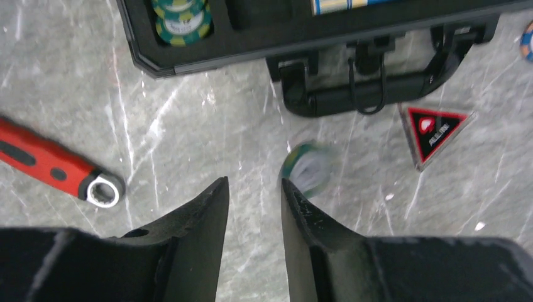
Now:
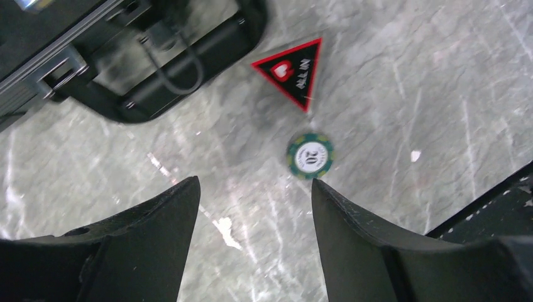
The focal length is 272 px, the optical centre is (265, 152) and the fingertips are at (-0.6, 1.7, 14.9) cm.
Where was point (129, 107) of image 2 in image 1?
[309, 102]
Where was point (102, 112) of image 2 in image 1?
[287, 97]
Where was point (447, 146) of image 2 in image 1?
[505, 229]
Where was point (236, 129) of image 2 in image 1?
[365, 151]
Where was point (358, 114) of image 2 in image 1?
[457, 179]
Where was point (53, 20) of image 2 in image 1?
[322, 27]
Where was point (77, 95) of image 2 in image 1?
[292, 81]
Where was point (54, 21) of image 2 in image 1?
[322, 28]
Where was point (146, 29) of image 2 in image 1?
[360, 52]
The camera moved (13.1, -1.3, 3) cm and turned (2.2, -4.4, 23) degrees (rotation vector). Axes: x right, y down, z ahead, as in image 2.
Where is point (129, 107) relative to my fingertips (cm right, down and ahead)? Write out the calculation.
Match in image 1: (309, 102)
Lens distortion: small
Corrected for the turn = (309, 102) rotated by (-2.2, 4.4, -23) degrees = (309, 95)
Parallax in x = 309 - 129 = 180 px
Pixels from centre = 309 - 265 = 44 px
Depth = (focal length × move right - pixels from centre × move ahead) / parallax = (272 × 13.1 - 44 × 3) / 180 = (3563.2 - 132) / 180 = 3431.2 / 180 = 19.1 cm
Right of the camera ≈ -9.7 cm
Down from the camera ≈ -3.2 cm
Offset = (right, down, depth) - fingertips = (-9.7, -3.2, 19.1) - (-0.6, 1.7, 14.9) = (-9.1, -4.9, 4.2) cm
Would closing now pinch that exact spot? no
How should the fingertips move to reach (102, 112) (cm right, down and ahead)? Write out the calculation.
Match in image 1: (287, 97)
Lens distortion: small
Corrected for the turn = (287, 97) rotated by (-2.2, 4.4, -23) degrees = (286, 99)
Parallax in x = 286 - 102 = 184 px
Pixels from centre = 286 - 265 = 21 px
Depth = (focal length × move right - pixels from centre × move ahead) / parallax = (272 × 13.1 - 21 × 3) / 184 = (3563.2 - 63) / 184 = 3500.2 / 184 = 19.0 cm
Right of the camera ≈ -11.6 cm
Down from the camera ≈ -2.8 cm
Offset = (right, down, depth) - fingertips = (-11.6, -2.8, 19.0) - (-0.6, 1.7, 14.9) = (-11.0, -4.5, 4.1) cm
Would closing now pinch that exact spot? no
